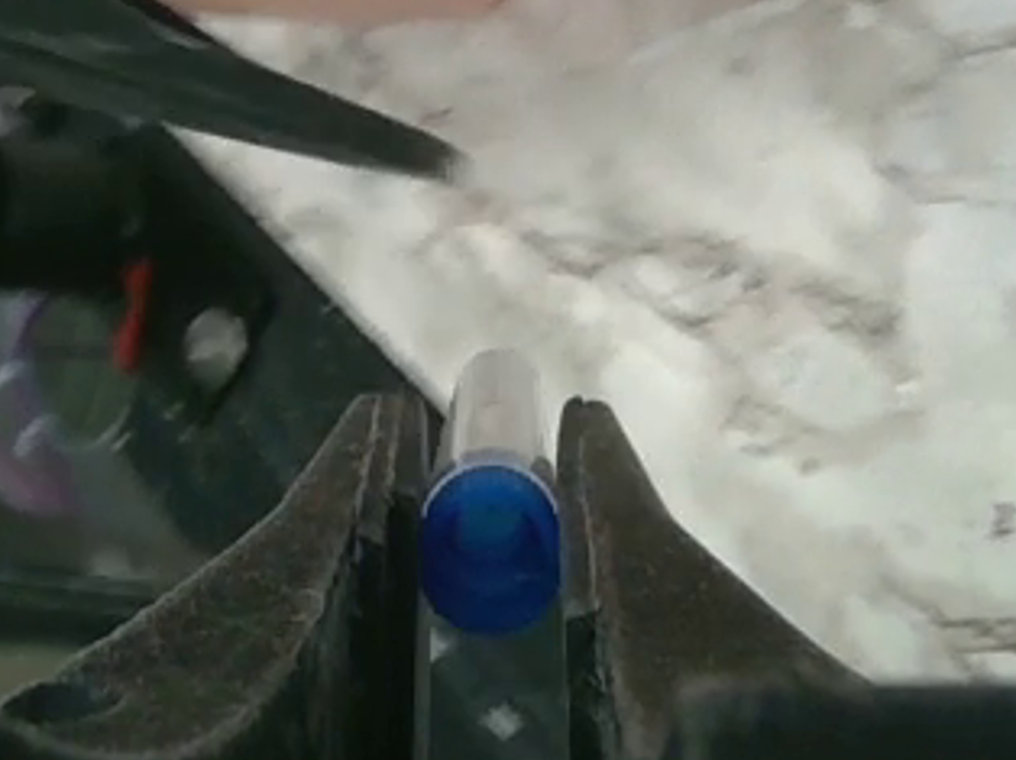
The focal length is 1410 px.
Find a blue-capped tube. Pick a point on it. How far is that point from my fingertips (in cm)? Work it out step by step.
Where the fingertips would meet: pixel (498, 426), depth ≈ 14.9 cm
Blue-capped tube: pixel (486, 538), depth ≈ 11.5 cm
Ahead = object depth - fingertip depth = 11.5 - 14.9 = -3.4 cm
Right of the fingertips ≈ 0.0 cm
Down from the fingertips ≈ 0.5 cm
Straight-line distance = √(ahead² + right² + down²) = √((-3.4)² + 0.0² + 0.5²) = 3.4 cm
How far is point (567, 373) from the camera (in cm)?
42.4
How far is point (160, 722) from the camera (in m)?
0.069
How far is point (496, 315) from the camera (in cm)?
44.3
